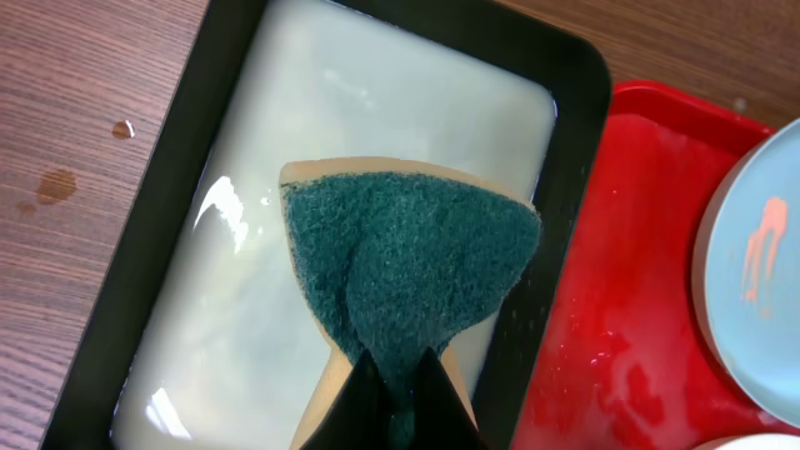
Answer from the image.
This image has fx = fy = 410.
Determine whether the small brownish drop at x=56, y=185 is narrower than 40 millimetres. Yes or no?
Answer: Yes
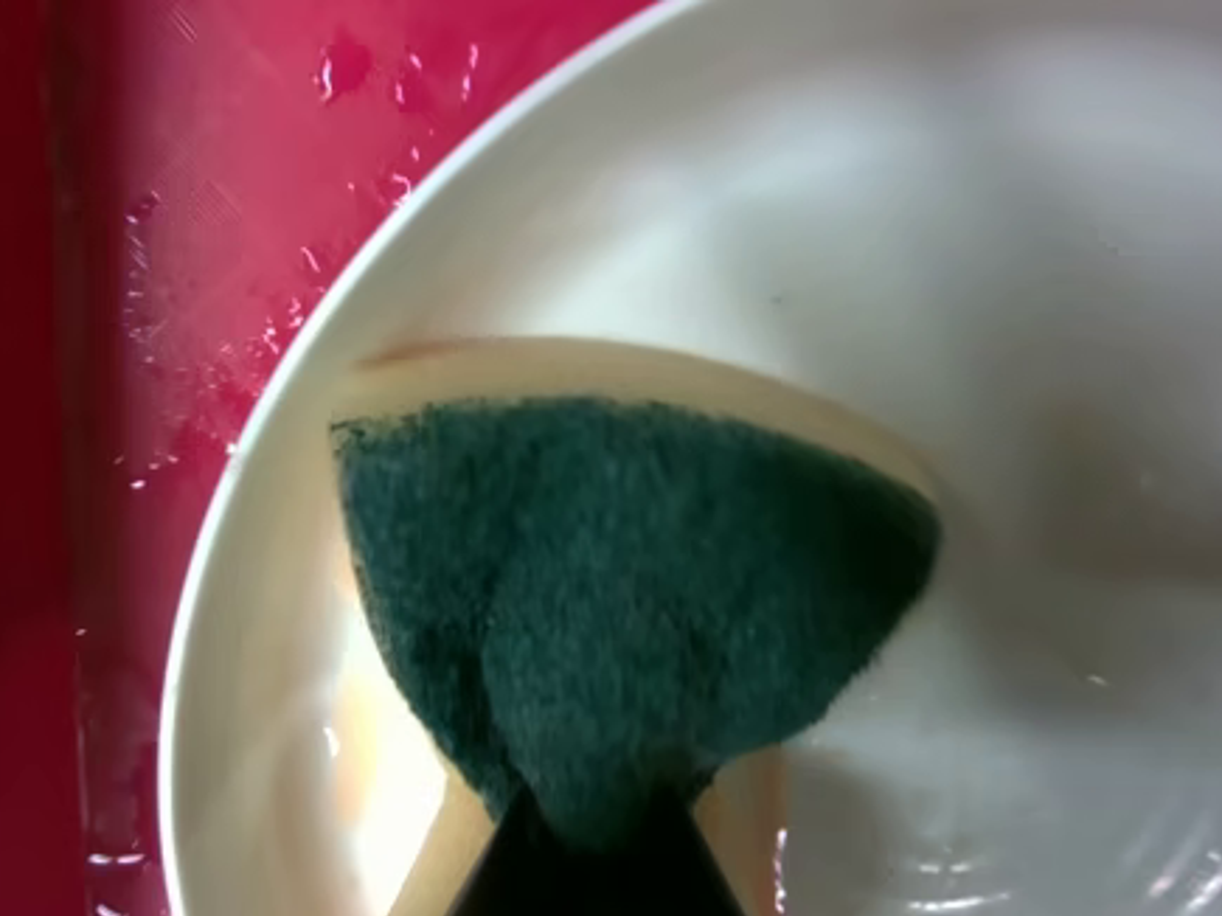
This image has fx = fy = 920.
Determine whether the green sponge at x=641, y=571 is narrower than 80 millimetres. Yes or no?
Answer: Yes
